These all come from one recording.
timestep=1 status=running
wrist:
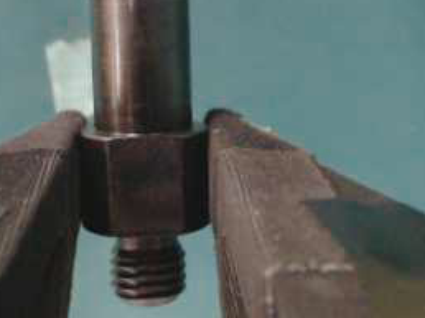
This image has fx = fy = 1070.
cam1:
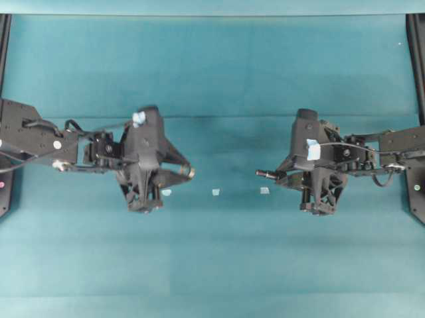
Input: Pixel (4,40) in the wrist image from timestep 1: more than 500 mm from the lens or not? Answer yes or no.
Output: No
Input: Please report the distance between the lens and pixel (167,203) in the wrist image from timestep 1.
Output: About 147 mm.
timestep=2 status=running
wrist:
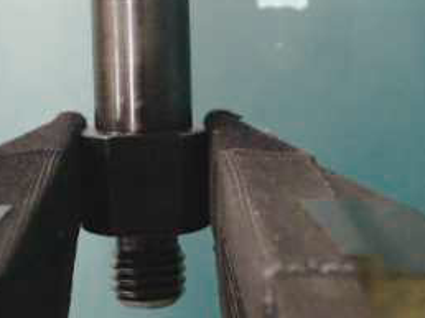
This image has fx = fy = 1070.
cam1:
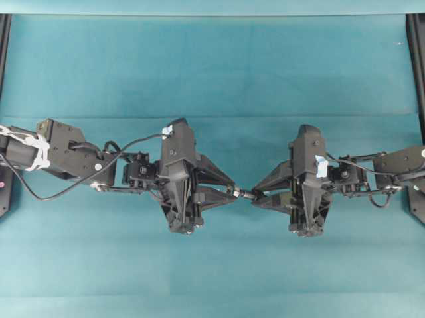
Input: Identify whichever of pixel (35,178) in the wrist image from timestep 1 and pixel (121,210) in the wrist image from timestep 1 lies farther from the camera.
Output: Pixel (121,210) in the wrist image from timestep 1 lies farther out.
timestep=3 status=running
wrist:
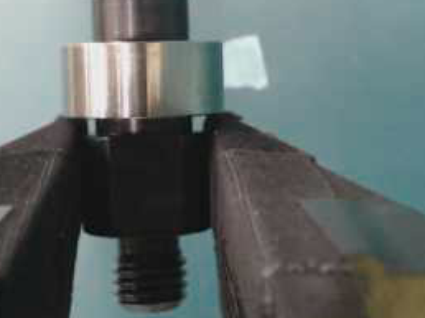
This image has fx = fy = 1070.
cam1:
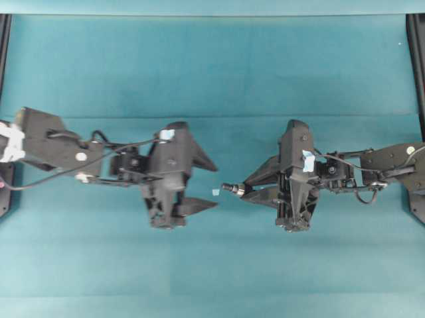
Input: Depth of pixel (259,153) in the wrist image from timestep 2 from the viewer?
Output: Pixel (259,153) in the wrist image from timestep 2 sits about 125 mm away.
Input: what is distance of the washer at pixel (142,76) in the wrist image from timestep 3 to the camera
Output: The washer at pixel (142,76) in the wrist image from timestep 3 sits about 140 mm away.
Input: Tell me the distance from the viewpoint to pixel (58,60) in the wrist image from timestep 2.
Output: It's roughly 234 mm from the lens.
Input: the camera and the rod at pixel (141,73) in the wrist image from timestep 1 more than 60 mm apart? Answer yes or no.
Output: Yes
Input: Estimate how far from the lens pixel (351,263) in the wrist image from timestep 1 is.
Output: Approximately 84 mm.
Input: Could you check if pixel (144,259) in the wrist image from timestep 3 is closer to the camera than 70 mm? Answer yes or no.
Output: No
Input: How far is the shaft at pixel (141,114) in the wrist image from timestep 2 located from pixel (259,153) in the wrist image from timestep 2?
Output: Just about 26 mm.
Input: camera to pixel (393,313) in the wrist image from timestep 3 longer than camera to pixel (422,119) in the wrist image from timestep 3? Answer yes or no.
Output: No
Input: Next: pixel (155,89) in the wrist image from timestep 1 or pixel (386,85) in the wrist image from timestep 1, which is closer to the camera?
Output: Pixel (155,89) in the wrist image from timestep 1 is closer to the camera.
